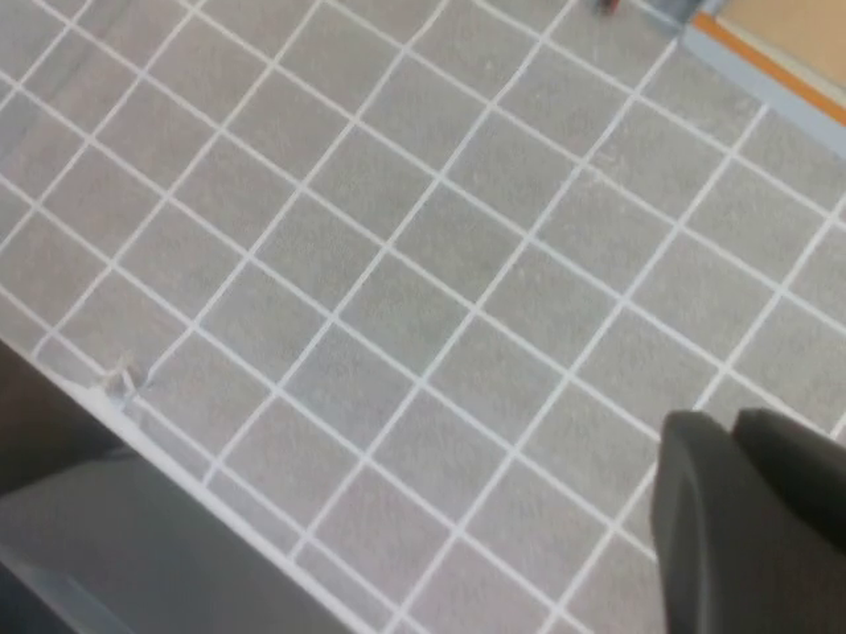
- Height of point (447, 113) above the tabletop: 0.0 centimeters
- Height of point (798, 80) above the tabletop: 1.9 centimeters
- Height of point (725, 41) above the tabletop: 1.7 centimeters
